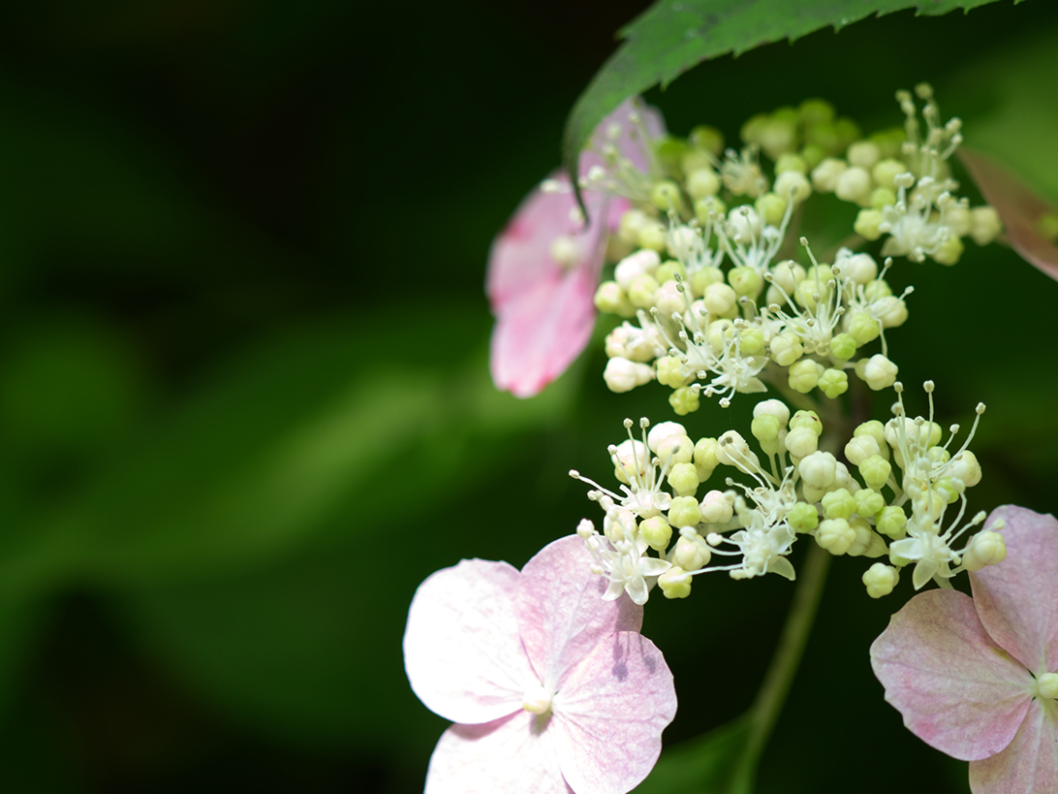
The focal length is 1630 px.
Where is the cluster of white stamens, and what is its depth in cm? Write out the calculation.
Pixel: (791, 347)
Opposite edges: (764, 574), (805, 105)
Apparent span = √((805 − 764)² + (574 − 105)²) = 471 px
True span ≈ 3.6 cm
Distance from the camera = focal length × true span / apparent span = 1630 × 3.6 / 471 = 12.5 cm
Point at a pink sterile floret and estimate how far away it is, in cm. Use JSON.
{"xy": [1030, 734], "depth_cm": 11.8}
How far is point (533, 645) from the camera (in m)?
0.12
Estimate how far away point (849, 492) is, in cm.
11.7
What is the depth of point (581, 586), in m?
0.12
